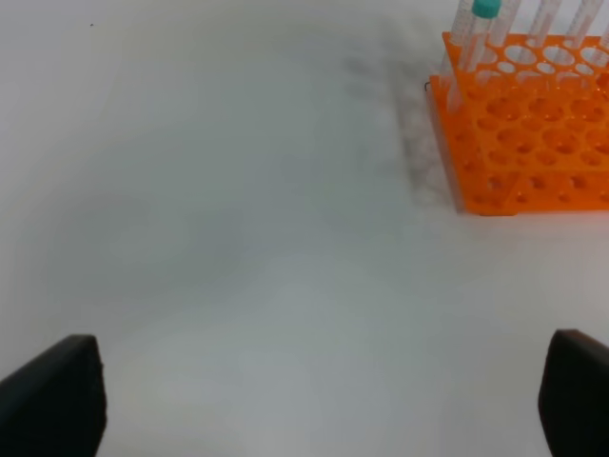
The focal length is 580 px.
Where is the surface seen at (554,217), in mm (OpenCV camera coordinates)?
(188, -11, 447)

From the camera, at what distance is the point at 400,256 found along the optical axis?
0.412 m

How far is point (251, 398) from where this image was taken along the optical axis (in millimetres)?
339

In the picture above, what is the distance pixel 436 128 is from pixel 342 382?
0.254m

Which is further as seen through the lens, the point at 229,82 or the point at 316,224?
the point at 229,82

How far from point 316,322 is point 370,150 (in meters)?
0.169

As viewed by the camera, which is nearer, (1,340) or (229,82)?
(1,340)

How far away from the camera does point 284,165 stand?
18.08 inches

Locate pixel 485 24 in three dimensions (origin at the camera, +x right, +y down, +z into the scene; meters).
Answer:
(0.135, -0.159, 0.447)

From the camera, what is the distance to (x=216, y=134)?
474 millimetres

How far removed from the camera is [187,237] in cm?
40.7

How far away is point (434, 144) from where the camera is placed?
0.489m

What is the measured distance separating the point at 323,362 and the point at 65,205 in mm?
217

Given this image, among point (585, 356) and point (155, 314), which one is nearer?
point (585, 356)

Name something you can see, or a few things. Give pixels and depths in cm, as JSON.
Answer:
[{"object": "rack", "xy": [533, 143], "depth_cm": 42.4}]

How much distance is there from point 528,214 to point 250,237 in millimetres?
214

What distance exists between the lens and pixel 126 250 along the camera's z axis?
39.6cm

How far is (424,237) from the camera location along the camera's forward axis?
42.5 cm
